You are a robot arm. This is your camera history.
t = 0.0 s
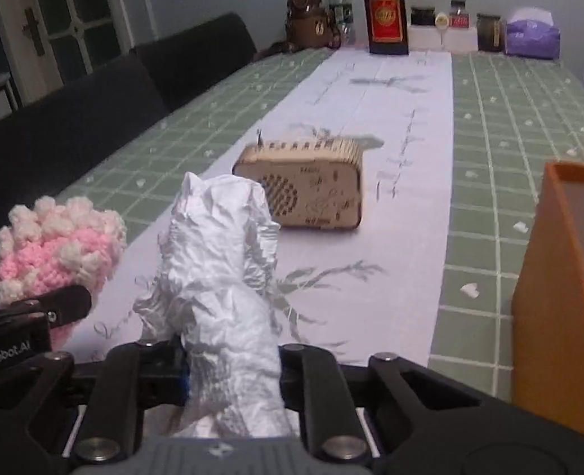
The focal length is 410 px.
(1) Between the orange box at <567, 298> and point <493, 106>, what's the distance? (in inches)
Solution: 21.6 inches or so.
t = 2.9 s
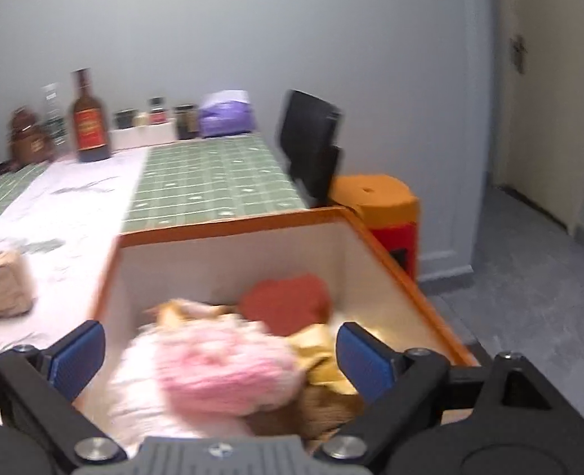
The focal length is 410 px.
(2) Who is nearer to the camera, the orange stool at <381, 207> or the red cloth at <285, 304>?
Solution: That's the red cloth.
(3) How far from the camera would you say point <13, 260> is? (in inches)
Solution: About 15.9 inches.
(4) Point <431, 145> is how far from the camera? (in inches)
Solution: About 55.9 inches.
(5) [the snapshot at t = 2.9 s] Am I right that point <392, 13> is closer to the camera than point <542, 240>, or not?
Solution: yes
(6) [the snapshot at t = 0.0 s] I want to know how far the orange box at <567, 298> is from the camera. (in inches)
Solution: It's roughly 6.4 inches from the lens.
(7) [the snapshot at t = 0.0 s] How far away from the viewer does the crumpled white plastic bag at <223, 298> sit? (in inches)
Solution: Roughly 4.4 inches from the viewpoint.
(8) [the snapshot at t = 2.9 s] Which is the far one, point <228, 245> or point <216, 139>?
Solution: Point <216, 139> is more distant.
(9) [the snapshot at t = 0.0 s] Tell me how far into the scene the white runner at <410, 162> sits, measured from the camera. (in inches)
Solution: Looks like 19.0 inches.
